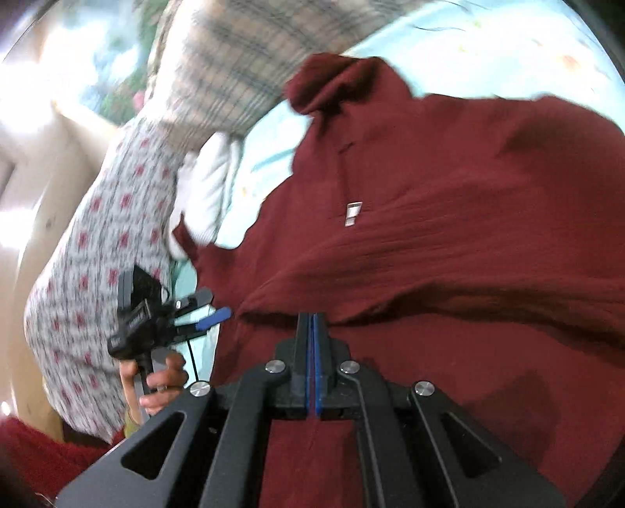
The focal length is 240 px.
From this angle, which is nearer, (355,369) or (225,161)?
(355,369)

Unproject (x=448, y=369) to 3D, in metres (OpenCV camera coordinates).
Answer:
(0.084, 0.067, 0.120)

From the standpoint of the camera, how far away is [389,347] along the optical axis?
154 millimetres

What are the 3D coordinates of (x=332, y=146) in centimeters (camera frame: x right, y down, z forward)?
(2.4, -12.2, 24.0)

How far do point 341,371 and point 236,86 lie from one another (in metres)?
0.49

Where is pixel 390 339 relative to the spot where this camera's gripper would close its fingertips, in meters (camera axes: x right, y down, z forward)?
(0.055, 0.019, 0.026)

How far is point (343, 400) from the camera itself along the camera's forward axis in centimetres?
6.8

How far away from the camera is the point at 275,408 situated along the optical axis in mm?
65

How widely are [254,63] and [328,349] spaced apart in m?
0.45

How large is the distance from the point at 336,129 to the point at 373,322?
207mm

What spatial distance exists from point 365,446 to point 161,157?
0.85m

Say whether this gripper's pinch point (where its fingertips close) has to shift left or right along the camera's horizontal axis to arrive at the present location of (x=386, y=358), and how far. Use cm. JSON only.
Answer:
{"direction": "right", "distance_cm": 5.1}

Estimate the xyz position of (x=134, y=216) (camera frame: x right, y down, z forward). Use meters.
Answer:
(-0.540, -0.133, 0.590)

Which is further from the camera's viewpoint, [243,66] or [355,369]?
[243,66]

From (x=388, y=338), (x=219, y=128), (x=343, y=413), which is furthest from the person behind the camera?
(x=219, y=128)

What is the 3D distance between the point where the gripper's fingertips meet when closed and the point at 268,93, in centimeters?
44.6

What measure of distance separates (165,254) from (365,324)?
2.263ft

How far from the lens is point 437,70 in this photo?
167mm

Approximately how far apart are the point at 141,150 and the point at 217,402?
32.58 inches

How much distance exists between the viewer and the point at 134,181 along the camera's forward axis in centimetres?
58.3

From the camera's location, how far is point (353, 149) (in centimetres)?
22.1

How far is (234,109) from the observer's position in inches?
16.92

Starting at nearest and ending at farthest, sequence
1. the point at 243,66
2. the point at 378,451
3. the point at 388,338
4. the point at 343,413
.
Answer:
the point at 378,451 < the point at 343,413 < the point at 388,338 < the point at 243,66

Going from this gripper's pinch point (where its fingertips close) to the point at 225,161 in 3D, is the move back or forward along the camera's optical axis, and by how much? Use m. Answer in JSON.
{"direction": "forward", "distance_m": 0.392}

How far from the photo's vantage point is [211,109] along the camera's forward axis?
0.43 m

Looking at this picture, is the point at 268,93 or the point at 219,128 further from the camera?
the point at 219,128

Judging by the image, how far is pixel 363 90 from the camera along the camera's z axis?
225mm
